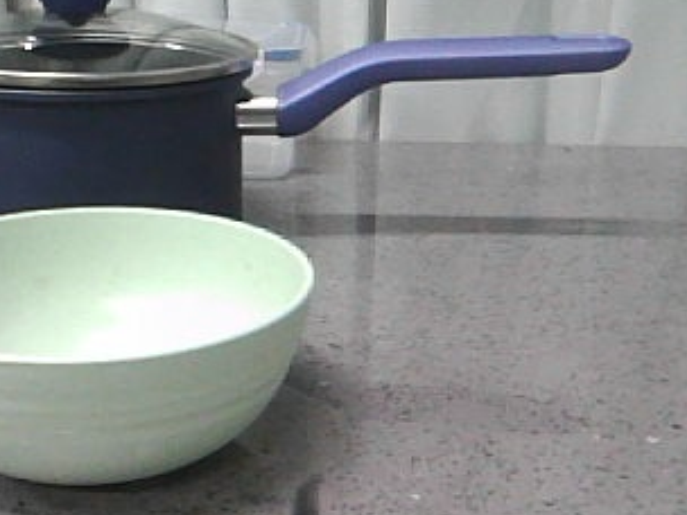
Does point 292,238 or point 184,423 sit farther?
point 292,238

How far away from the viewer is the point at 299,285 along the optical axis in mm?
338

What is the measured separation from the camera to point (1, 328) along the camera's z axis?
371mm

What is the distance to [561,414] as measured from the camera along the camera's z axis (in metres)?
0.377

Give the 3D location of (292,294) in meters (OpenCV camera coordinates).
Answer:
(-0.016, 0.011, 0.341)

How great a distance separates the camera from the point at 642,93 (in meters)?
0.746

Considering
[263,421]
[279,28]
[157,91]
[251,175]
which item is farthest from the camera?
[279,28]

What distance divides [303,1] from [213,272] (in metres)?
0.402

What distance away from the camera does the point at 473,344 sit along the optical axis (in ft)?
1.416

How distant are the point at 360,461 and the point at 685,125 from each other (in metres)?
0.490

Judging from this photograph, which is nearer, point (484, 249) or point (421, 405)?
point (421, 405)

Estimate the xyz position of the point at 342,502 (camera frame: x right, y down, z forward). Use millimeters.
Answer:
(0, 70, 317)

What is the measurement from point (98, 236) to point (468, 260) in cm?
19.8

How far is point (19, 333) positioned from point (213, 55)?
0.173m

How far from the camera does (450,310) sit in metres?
0.464

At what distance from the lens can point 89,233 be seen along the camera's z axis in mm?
390

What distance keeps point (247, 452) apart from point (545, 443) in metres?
0.095

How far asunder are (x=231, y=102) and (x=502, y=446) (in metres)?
0.218

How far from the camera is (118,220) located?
1.283ft

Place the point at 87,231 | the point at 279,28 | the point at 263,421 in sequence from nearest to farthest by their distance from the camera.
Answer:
the point at 263,421 → the point at 87,231 → the point at 279,28

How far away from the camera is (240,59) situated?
1.615 feet

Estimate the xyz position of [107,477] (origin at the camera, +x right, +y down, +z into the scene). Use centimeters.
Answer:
(-6.4, 6.0, 29.7)

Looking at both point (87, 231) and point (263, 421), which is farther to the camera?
point (87, 231)
